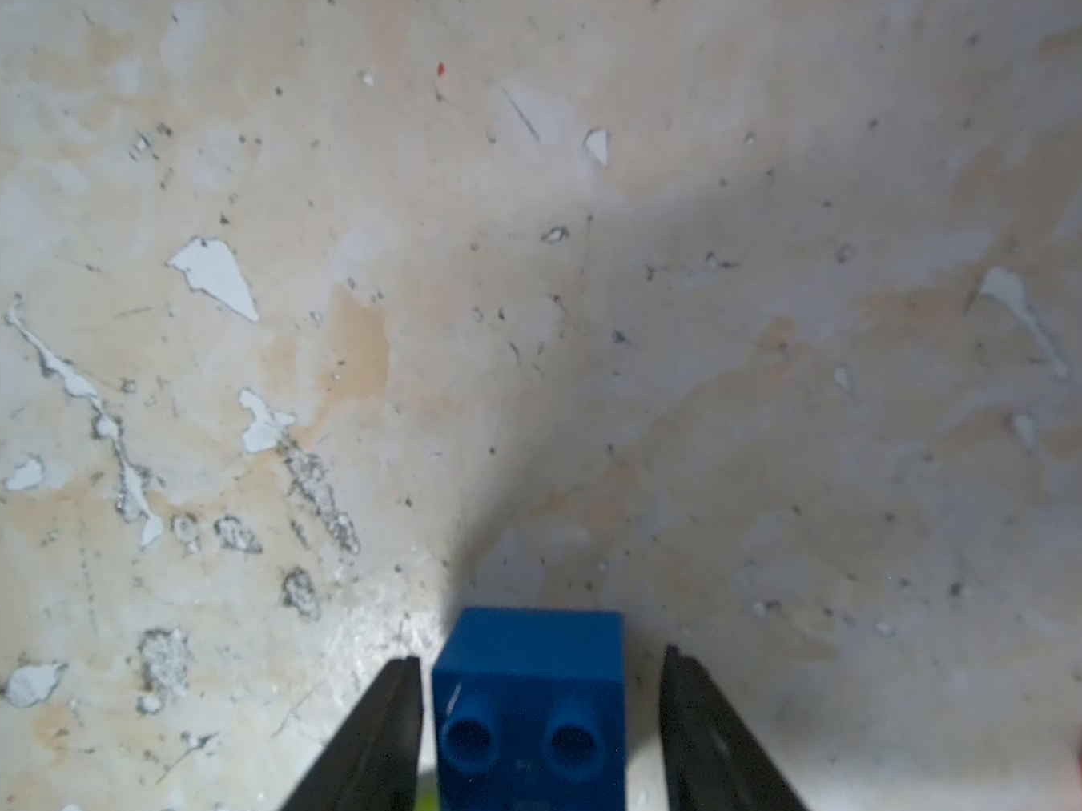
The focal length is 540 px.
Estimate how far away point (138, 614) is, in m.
0.12
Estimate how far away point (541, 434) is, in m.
0.10
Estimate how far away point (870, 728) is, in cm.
9.7
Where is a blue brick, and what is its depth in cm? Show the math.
Location: (529, 668)
Endpoints: (437, 741), (624, 740)
Span in pixels = √((624 − 437)² + (741 − 740)²) = 187 px
Physical span ≈ 2.8 cm
Depth = focal length × physical span ÷ span in pixels = 540 × 2.8 ÷ 187 = 8.1 cm
